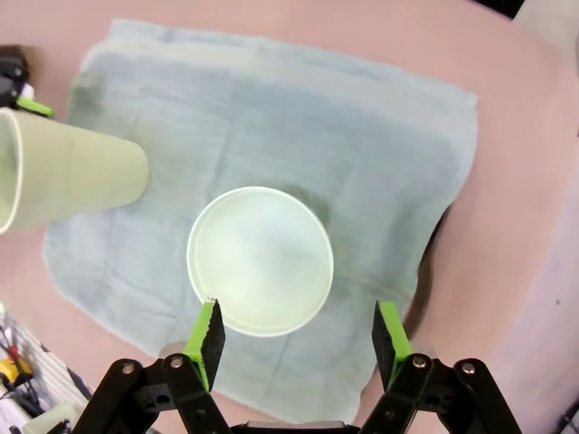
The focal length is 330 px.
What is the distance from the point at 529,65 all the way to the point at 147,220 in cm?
40.5

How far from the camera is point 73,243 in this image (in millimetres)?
329

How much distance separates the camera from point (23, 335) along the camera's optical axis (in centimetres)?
62.3

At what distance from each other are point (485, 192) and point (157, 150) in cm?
30.7

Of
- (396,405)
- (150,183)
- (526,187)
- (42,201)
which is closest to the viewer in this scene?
(396,405)

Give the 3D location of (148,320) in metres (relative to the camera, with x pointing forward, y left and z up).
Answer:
(0.314, 0.153, -0.102)

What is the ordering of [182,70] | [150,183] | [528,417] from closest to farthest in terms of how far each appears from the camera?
[182,70] < [150,183] < [528,417]

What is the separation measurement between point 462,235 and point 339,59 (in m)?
0.187

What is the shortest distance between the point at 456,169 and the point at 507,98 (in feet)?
0.313

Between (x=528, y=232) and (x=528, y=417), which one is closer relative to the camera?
(x=528, y=232)

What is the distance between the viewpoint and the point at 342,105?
24.8 centimetres

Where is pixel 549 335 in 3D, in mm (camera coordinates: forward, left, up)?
(1056, -1108, -484)

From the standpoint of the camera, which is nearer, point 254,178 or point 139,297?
point 254,178

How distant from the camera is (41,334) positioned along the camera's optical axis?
0.395 m

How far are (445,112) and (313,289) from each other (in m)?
0.183

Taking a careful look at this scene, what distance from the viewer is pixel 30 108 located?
8.00 inches

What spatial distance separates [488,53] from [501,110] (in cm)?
5.5

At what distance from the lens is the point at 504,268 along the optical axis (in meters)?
0.255

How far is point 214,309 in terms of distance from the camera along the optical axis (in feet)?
0.433

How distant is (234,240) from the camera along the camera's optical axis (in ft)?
0.911

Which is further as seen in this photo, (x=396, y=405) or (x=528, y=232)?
(x=528, y=232)

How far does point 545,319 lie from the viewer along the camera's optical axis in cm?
105.5

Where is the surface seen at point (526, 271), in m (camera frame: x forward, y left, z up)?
(0.250, -0.217, -0.044)
